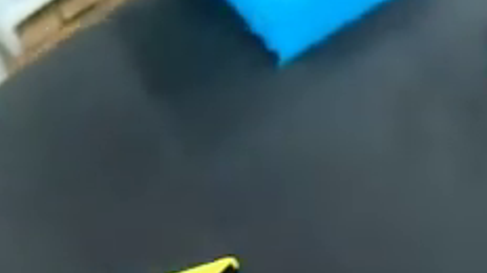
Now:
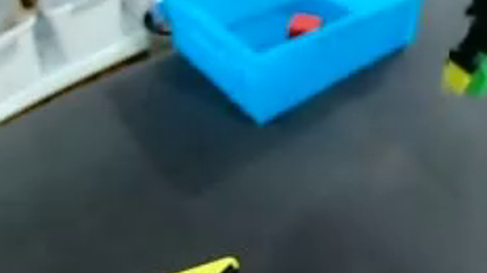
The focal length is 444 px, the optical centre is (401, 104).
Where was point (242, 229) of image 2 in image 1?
[260, 193]
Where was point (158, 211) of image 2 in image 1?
[172, 172]
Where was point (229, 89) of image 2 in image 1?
[250, 20]
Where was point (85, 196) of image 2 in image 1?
[97, 156]
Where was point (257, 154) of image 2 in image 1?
[280, 98]
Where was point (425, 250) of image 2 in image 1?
[451, 225]
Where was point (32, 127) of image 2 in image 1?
[41, 73]
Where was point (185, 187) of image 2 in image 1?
[201, 143]
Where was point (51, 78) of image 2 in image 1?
out of view
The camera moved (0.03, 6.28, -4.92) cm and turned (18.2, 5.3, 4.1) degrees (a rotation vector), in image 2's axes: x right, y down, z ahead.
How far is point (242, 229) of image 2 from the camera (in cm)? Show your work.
Same point in image 1: (260, 193)
Lens distortion: too large to triangulate
Depth by eye ≈ 28.4 cm
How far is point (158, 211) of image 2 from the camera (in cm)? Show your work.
Same point in image 1: (172, 172)
Lens distortion: too large to triangulate
Depth by eye ≈ 27.8 cm
